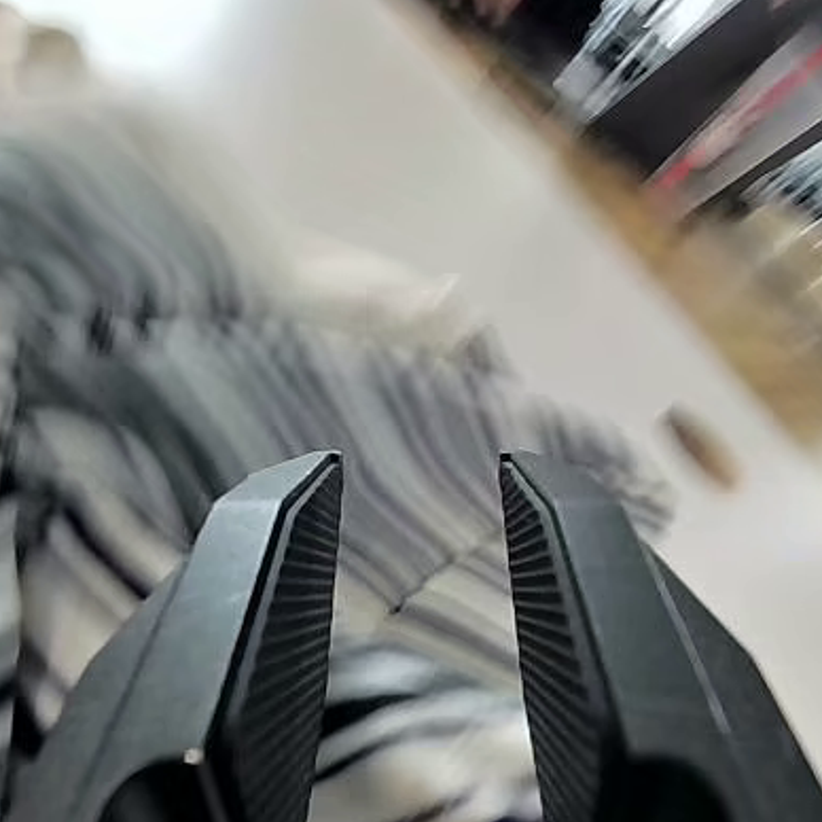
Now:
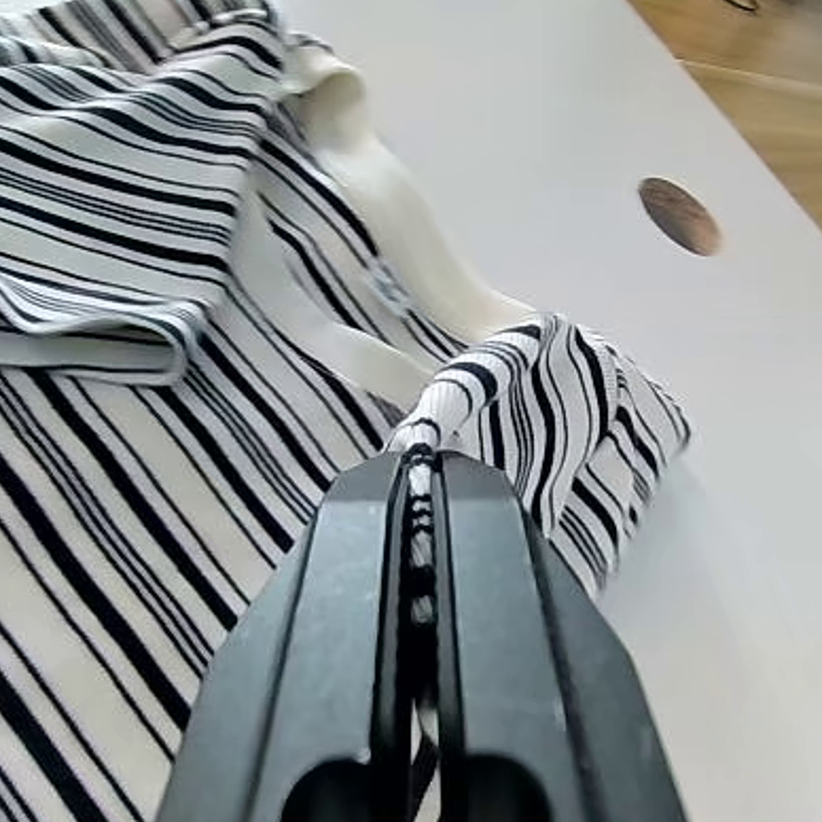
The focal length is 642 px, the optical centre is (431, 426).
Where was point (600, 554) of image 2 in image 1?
out of view
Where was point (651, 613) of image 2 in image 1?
out of view
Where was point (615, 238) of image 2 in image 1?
[657, 471]
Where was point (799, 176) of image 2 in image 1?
[762, 395]
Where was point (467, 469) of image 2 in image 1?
on the gripper
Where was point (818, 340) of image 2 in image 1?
out of view
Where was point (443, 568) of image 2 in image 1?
on the gripper
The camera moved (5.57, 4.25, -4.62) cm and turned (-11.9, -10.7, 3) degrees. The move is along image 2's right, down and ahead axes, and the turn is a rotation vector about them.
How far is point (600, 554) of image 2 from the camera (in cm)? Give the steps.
Match in image 1: out of view, so can't triangulate
Estimated depth ~ 17.3 cm
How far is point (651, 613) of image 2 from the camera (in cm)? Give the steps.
Match in image 1: out of view, so can't triangulate
Estimated depth ~ 18.8 cm
